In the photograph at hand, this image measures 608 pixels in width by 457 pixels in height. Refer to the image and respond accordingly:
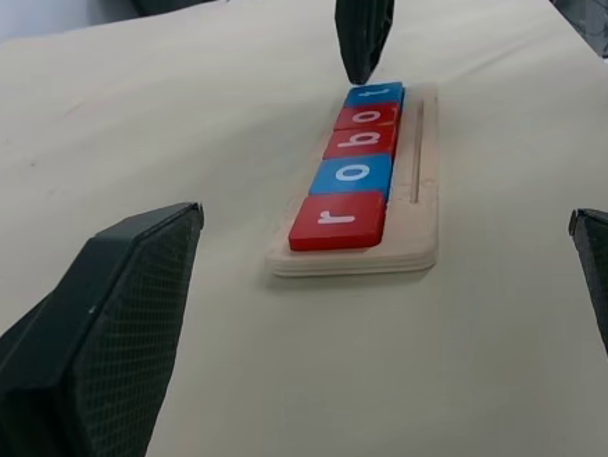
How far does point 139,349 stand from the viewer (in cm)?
7.4

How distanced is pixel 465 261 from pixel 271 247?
6.6 centimetres

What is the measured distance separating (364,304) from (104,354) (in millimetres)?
108

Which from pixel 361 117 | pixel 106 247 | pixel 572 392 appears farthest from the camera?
pixel 361 117

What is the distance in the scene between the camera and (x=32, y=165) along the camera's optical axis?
343 millimetres

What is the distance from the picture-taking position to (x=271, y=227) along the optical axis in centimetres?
21.5

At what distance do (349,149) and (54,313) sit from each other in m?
0.184

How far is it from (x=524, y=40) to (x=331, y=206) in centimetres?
21.9

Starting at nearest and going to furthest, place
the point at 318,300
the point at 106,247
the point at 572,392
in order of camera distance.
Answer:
the point at 106,247 → the point at 572,392 → the point at 318,300

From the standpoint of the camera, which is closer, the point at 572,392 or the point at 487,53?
the point at 572,392

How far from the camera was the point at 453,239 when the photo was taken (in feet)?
0.596

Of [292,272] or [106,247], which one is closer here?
[106,247]

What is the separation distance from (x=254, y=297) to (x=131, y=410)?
10.8 centimetres

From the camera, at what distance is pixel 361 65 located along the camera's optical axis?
0.295 meters

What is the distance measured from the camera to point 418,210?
189 millimetres

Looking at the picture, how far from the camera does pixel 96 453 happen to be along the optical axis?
0.213 feet

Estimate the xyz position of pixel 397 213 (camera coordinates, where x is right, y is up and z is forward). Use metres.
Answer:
(0.033, 0.005, 0.190)

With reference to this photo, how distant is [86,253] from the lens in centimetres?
7.6

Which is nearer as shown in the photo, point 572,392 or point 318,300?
point 572,392

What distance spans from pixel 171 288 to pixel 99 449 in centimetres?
2.7

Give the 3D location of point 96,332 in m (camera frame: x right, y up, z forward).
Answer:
(-0.023, -0.012, 0.064)

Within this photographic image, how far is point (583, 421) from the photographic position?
10.3 cm

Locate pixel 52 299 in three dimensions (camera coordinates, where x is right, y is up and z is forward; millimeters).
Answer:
(-30, -8, 68)
